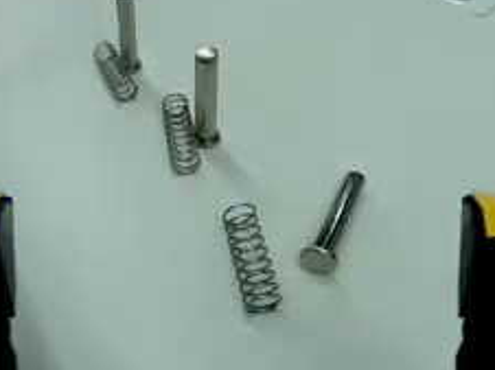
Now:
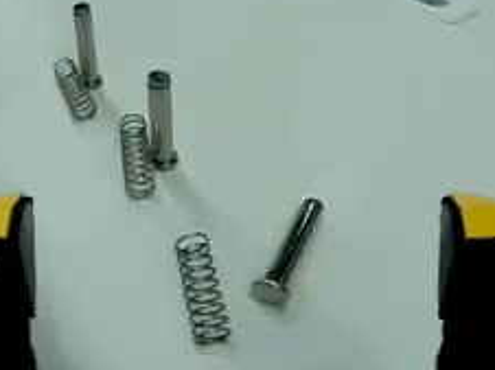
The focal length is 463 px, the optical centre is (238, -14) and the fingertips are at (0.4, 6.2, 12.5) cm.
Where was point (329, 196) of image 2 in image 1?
[369, 169]
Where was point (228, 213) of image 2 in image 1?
[272, 187]
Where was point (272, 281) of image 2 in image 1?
[321, 248]
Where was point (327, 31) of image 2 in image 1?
[358, 21]
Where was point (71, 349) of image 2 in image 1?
[110, 323]
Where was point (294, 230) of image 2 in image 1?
[339, 201]
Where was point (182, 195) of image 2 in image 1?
[227, 170]
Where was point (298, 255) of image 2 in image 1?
[344, 224]
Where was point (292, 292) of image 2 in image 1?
[340, 260]
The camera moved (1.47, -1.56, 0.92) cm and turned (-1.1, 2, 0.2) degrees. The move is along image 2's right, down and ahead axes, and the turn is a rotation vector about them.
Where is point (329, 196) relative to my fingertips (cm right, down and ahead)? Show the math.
In image 1: (369, 169)
Lens distortion: significant, but it mostly cancels in the depth
Corrected for the turn = (369, 169) rotated by (1.1, -2, -0.2) degrees = (351, 157)
Shift in y = 157 − 196 = -39 px
Pixels from centre = 157 − (-14) = 171 px
Depth = (focal length × move down − pixels from centre × move ahead) / shift = (463 × (-1.56) − 171 × 0.92) / (-39) = (-722.28 − 157.32) / (-39) = -879.6 / (-39) = 22.6 cm
Right of the camera ≈ 4.8 cm
Down from the camera ≈ 11.2 cm
Offset = (right, down, depth) − fingertips = (4.8, 11.2, 22.6) − (0.4, 6.2, 12.5) = (4.4, 5.0, 10.1) cm
Between the fingers? no
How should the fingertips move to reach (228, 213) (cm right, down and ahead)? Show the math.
In image 1: (272, 187)
Lens distortion: too large to triangulate
Estimated depth ≈ 20.7 cm
Right of the camera ≈ -0.5 cm
Down from the camera ≈ 11.1 cm
Offset = (right, down, depth) − fingertips = (-0.5, 11.1, 20.7) − (0.4, 6.2, 12.5) = (-0.9, 4.9, 8.2) cm
Between the fingers? no
